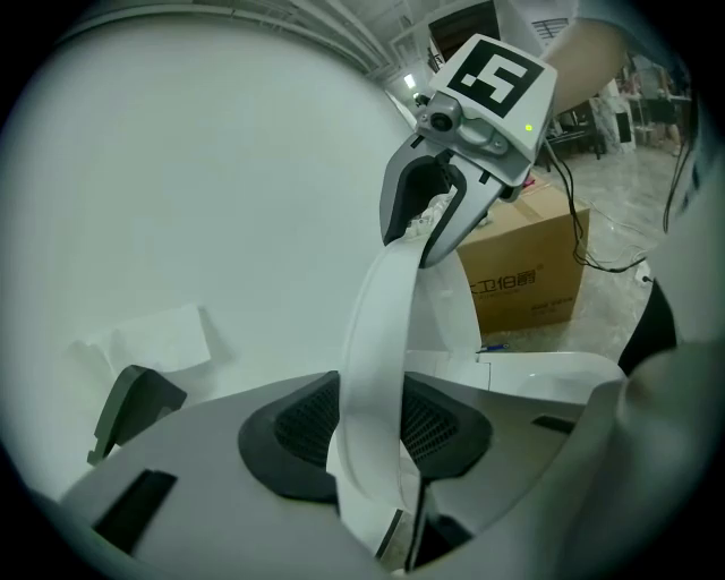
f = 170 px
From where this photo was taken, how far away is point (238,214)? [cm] 30.9
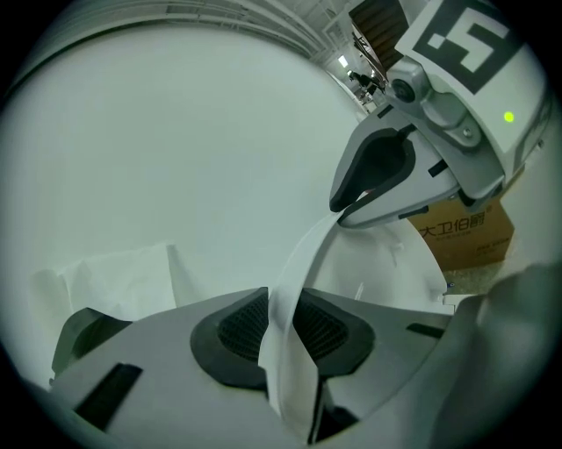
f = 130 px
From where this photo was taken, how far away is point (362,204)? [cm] 10.2
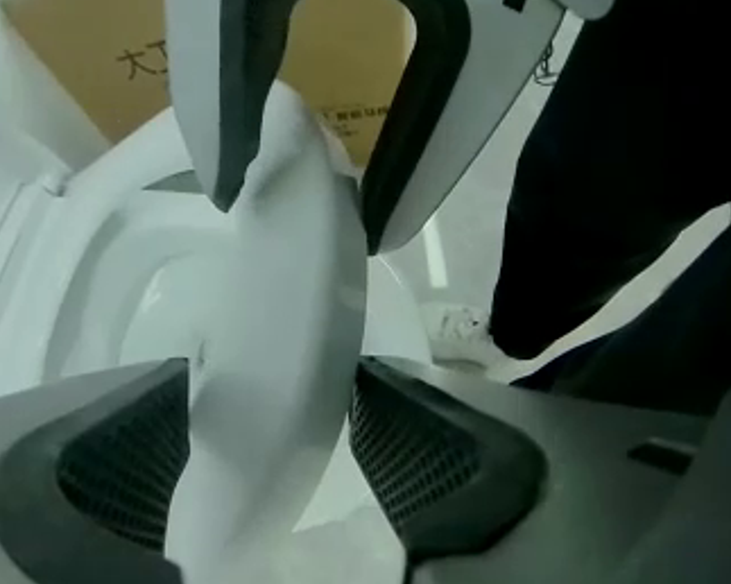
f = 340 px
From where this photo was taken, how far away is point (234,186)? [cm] 10.9
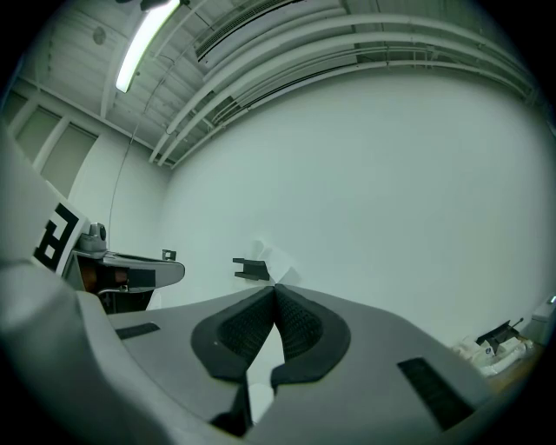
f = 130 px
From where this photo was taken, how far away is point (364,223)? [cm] 46.0
